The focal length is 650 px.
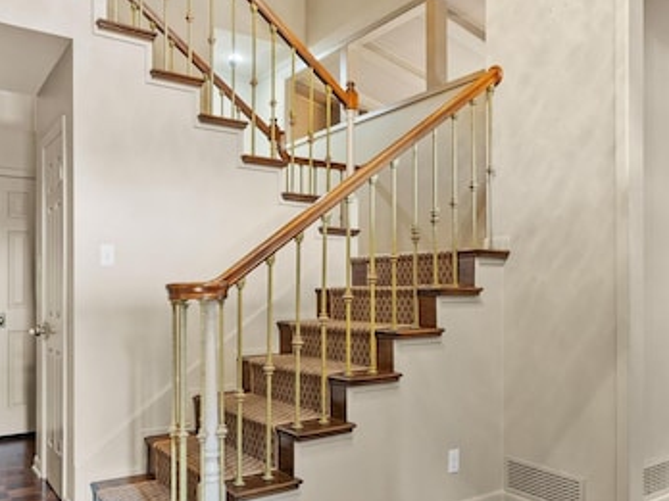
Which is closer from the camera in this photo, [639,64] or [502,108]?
[639,64]

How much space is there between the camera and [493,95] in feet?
11.5

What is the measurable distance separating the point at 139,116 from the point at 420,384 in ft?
6.61

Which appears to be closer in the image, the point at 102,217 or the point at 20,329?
the point at 102,217

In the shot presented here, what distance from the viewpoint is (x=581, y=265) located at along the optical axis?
295cm

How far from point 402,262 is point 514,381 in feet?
3.19

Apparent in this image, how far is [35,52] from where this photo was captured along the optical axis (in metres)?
3.56

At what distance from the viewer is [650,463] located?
312cm

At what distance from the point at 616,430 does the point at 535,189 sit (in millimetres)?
1233

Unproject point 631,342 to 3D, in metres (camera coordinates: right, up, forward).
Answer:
(1.30, -0.41, 2.72)

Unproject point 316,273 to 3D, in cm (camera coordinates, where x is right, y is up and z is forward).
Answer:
(-11, -16, 417)

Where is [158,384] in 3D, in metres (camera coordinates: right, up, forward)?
(-0.94, -0.74, 3.52)

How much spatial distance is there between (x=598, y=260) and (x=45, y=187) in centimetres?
314

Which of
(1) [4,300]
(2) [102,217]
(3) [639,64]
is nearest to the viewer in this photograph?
(3) [639,64]

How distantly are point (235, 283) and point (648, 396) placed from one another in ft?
7.16

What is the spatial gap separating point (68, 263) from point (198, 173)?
0.84m

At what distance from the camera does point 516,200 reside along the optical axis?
3.32 meters

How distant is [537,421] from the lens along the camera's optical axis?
311cm

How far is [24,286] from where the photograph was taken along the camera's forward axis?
5226 mm

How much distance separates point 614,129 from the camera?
283cm

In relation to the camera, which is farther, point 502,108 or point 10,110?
point 10,110

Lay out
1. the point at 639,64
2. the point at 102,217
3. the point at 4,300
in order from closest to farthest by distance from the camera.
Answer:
the point at 639,64 → the point at 102,217 → the point at 4,300

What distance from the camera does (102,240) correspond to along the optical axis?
11.1ft
